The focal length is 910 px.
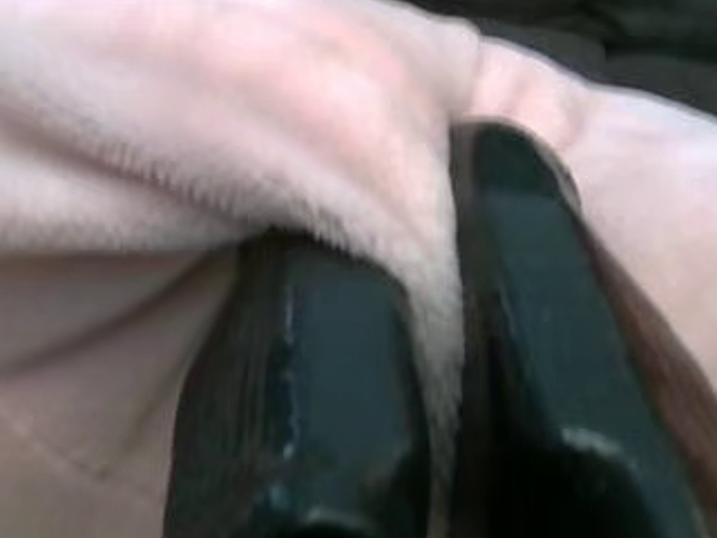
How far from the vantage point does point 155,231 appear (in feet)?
0.23

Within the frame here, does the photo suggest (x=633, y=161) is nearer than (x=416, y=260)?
No

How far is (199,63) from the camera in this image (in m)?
0.07

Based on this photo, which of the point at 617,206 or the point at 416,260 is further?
the point at 617,206

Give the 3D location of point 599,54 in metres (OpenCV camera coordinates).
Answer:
(0.181, -0.165, 0.703)

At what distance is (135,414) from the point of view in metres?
0.09

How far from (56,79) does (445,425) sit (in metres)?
0.04

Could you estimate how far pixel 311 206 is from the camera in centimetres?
6.5

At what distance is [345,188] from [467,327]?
0.01 m

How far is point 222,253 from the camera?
7.4 cm

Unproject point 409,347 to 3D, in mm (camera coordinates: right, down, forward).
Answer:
(3, 5, 61)

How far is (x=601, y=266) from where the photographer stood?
0.07 m

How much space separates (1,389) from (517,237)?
0.173 feet

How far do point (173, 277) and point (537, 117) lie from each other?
51 millimetres

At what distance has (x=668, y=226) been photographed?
9.2 cm

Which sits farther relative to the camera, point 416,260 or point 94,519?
point 94,519

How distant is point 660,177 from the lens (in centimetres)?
9.9

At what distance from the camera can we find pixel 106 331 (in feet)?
0.27

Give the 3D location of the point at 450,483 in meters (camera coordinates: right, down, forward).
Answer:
(0.006, 0.015, 0.069)

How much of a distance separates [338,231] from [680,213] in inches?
1.73
